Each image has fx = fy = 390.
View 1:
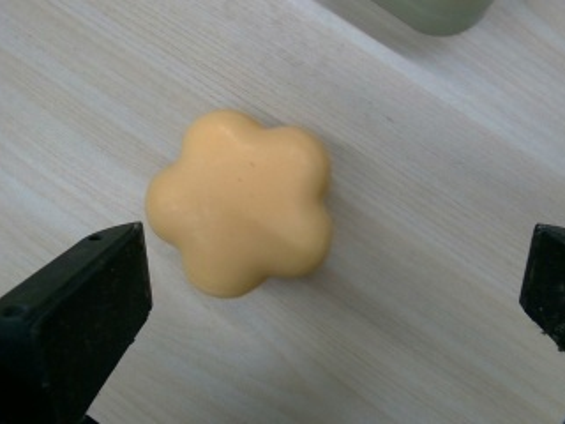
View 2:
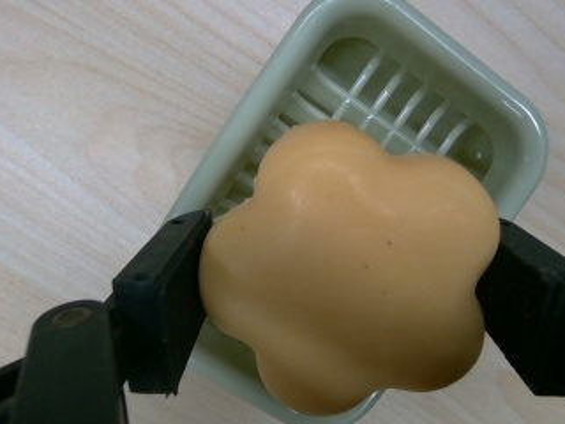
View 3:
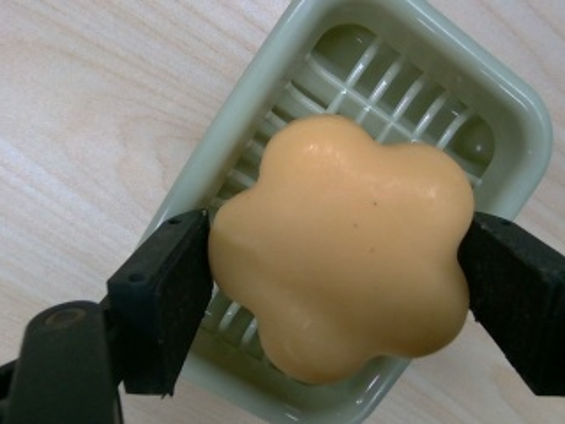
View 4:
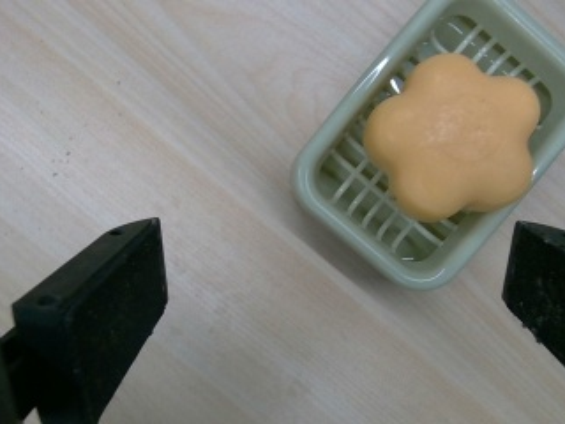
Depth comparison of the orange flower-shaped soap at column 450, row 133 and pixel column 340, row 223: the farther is pixel column 340, row 223.
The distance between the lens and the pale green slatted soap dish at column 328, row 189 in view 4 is 7.0 inches.
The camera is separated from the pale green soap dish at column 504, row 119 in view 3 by 4.4 inches.
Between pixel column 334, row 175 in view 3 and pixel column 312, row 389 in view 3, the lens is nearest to pixel column 334, row 175 in view 3.
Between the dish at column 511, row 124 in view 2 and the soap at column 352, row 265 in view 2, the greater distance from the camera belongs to the dish.
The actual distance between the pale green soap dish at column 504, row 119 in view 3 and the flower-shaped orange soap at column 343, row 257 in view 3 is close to 3.0 inches.
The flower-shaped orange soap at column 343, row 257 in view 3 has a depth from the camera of 2.9 inches.
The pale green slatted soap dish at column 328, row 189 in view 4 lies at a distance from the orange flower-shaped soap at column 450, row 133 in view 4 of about 2.3 inches.
